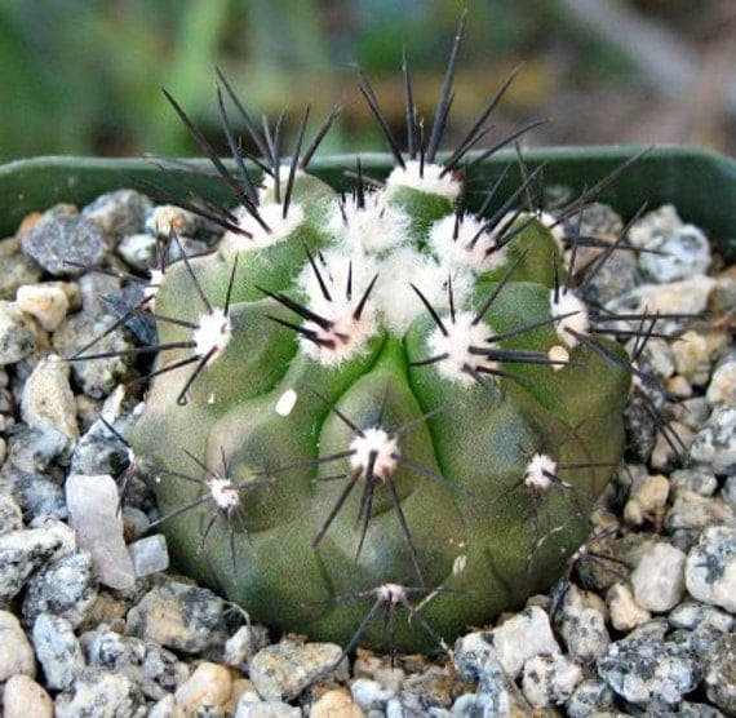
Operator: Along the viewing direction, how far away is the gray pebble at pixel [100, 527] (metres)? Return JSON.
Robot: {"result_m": 0.228}
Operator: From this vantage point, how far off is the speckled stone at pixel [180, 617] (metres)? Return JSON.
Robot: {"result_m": 0.225}
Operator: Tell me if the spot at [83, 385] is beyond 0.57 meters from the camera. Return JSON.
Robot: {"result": false}
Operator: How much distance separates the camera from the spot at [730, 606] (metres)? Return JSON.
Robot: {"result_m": 0.224}
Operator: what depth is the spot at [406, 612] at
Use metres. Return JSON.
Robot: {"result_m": 0.221}
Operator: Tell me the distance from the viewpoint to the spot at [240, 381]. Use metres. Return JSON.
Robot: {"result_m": 0.217}
